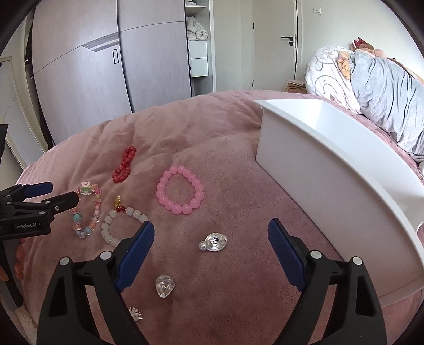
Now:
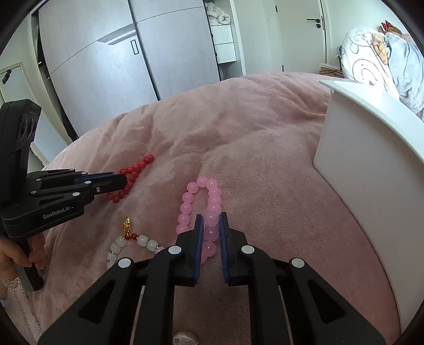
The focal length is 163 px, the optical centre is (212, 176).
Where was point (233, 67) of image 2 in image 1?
[205, 81]
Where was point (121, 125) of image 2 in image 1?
[107, 130]
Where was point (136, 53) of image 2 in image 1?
[116, 62]
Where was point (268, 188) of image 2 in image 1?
[219, 174]
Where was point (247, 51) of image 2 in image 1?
[220, 66]
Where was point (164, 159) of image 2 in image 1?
[144, 157]
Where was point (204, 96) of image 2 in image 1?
[176, 110]
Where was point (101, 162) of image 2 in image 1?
[91, 159]
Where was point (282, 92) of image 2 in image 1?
[239, 108]
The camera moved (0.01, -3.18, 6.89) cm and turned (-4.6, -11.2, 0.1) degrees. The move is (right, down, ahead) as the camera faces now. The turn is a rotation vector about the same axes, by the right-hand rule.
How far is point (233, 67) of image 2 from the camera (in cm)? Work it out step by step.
In image 1: (205, 81)
Lens distortion: too large to triangulate
Estimated depth ≈ 137.9 cm
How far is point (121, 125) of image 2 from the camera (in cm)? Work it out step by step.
In image 1: (107, 130)
Lens distortion: too large to triangulate
Estimated depth ≈ 28.8 cm
